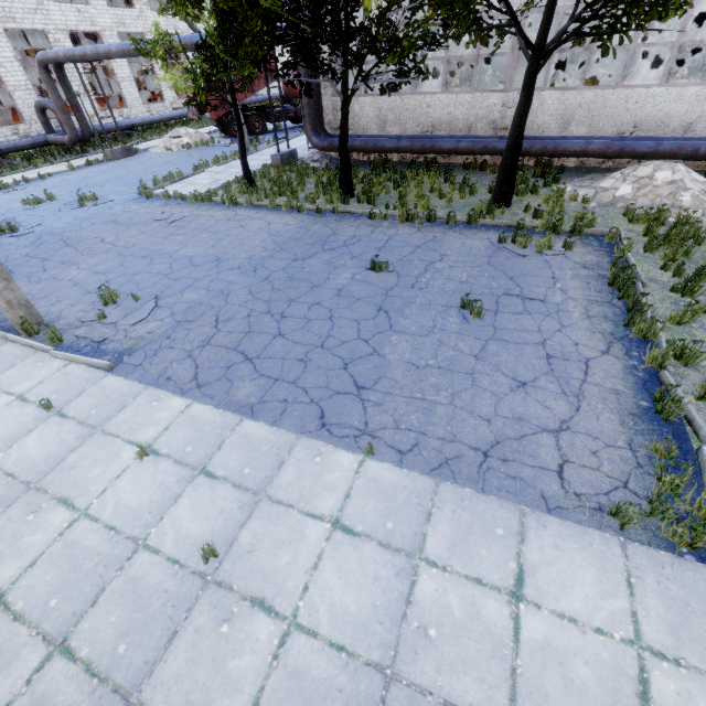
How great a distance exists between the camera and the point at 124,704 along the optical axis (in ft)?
9.99

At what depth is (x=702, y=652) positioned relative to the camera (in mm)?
3098

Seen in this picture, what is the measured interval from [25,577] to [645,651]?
622 centimetres

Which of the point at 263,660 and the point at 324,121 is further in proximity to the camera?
the point at 324,121

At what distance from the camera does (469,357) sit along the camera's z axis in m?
6.22

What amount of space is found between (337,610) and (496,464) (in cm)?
256

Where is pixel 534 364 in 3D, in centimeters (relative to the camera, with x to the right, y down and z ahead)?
(308, 20, 600)

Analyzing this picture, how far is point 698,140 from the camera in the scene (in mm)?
12695

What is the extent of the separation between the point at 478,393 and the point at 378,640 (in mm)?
3520

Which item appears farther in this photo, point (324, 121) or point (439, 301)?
point (324, 121)

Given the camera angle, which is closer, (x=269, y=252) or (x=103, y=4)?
(x=269, y=252)

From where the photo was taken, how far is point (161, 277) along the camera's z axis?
9.30 m

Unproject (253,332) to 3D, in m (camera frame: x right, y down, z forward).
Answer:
(-2.02, -0.41, 7.16)

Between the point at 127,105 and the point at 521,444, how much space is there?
4255 cm

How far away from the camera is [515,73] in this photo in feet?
59.3

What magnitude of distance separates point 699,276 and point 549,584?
7.03 metres

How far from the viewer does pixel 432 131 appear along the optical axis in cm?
1666

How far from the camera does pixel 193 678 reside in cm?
315

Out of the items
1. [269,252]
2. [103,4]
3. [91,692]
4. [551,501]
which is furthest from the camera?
[103,4]

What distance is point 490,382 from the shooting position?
574 centimetres

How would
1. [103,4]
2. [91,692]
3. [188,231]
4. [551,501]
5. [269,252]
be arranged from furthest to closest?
[103,4] > [188,231] > [269,252] > [551,501] > [91,692]

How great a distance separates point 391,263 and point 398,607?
753cm

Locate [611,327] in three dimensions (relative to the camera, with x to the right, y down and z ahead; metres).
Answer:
(4.89, -0.49, 6.67)
